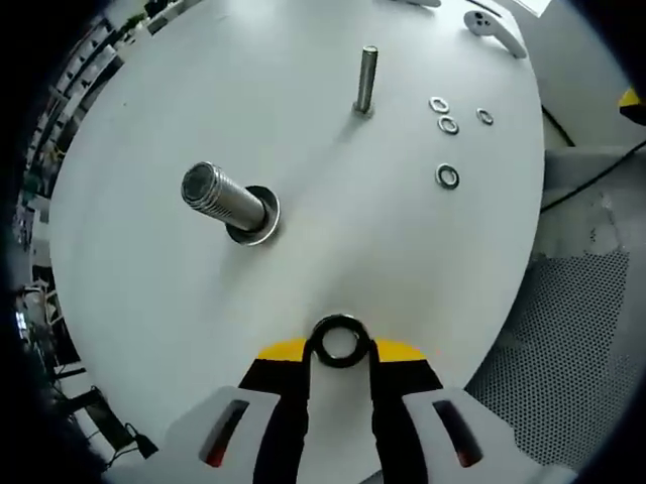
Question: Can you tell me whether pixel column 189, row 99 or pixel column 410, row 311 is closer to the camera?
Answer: pixel column 410, row 311

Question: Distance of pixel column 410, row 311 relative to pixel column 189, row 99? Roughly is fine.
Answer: roughly 29 centimetres

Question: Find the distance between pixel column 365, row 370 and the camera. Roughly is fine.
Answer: roughly 12 centimetres

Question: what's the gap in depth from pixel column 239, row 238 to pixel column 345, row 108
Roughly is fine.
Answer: roughly 3 centimetres

